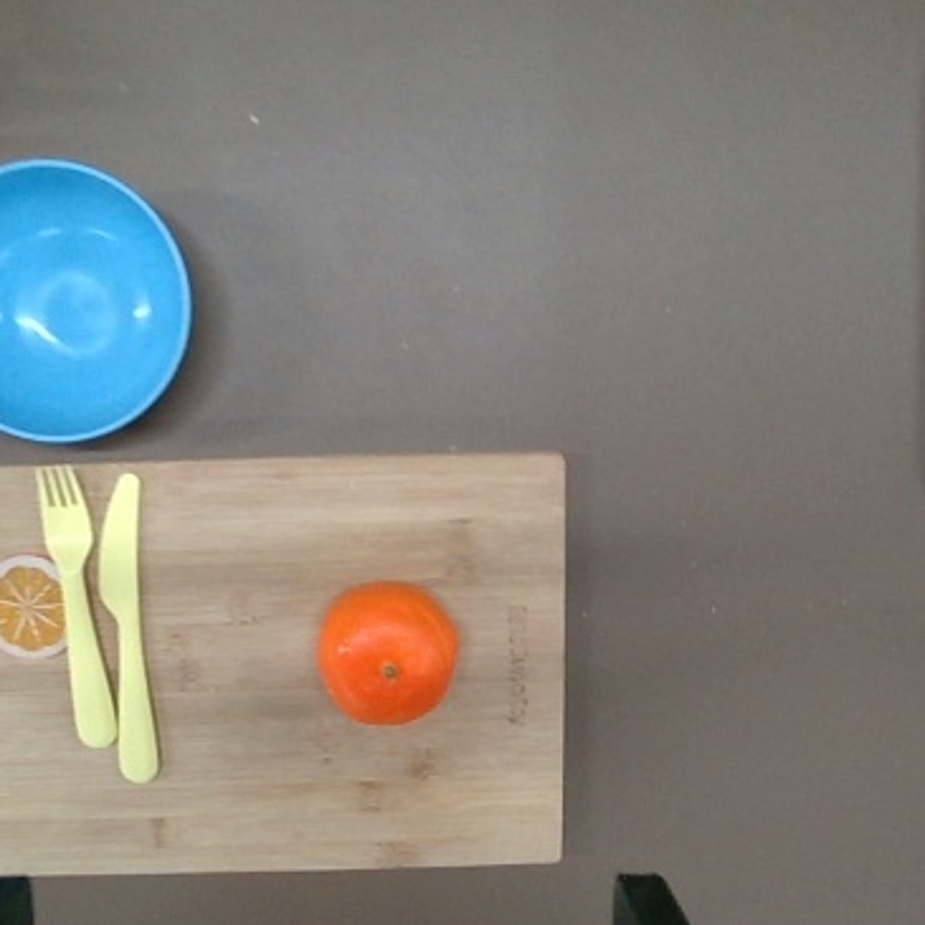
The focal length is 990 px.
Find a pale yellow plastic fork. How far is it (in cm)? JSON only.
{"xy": [67, 525], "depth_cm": 52.6}
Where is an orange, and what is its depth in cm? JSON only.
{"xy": [389, 642], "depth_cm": 48.7}
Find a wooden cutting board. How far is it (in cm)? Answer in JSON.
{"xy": [274, 781], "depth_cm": 55.7}
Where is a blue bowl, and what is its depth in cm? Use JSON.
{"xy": [51, 280], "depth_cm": 50.5}
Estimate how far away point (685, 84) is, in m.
0.512
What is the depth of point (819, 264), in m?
0.528
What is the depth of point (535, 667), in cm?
54.8
